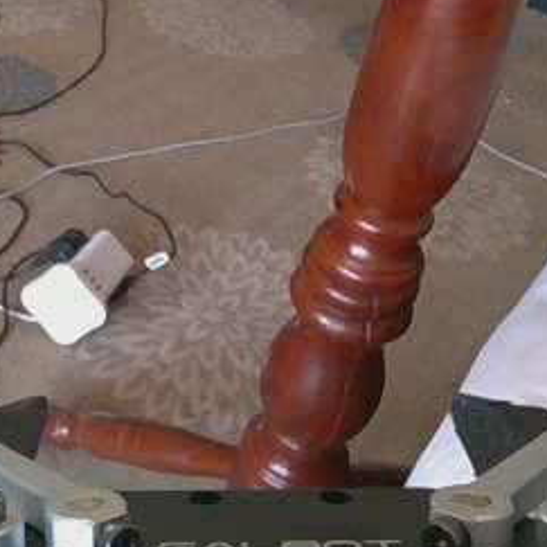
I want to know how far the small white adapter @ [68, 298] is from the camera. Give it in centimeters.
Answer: Somewhere near 121.3 centimeters.
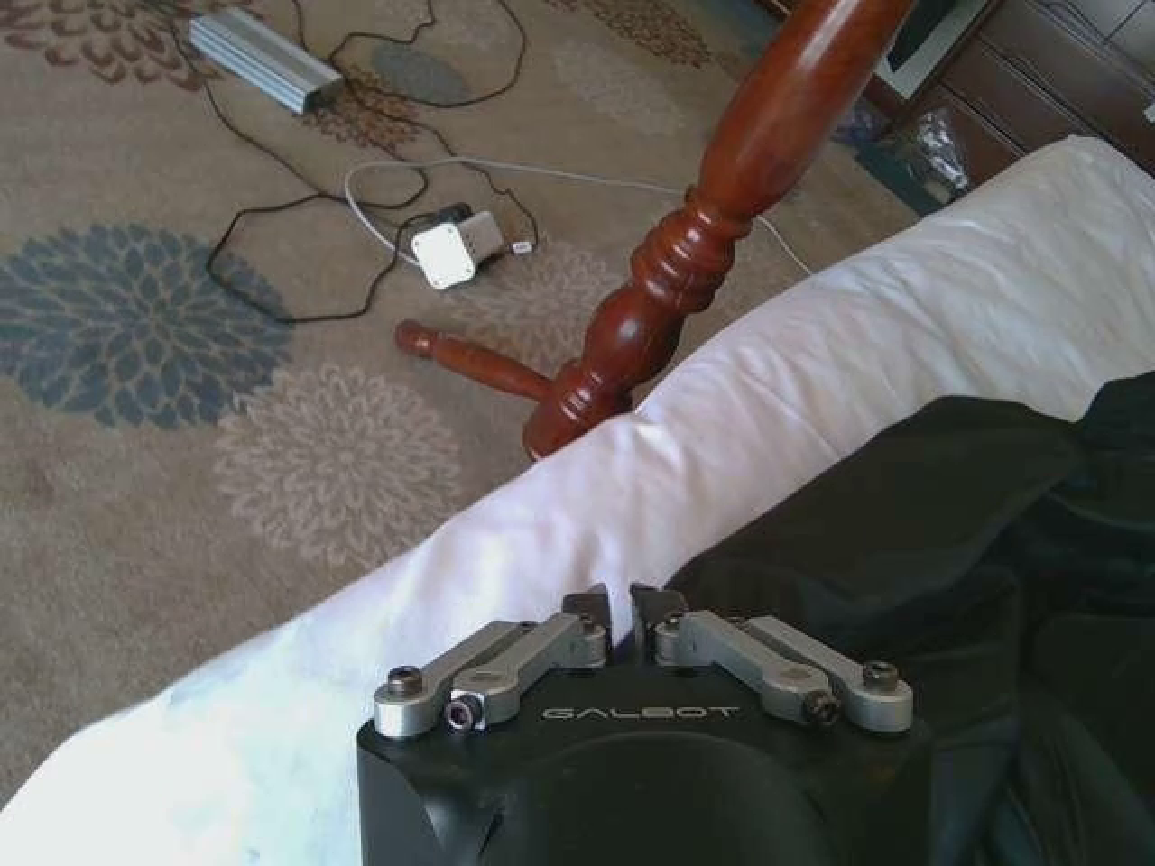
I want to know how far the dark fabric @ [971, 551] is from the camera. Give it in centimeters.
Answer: Somewhere near 30.8 centimeters.
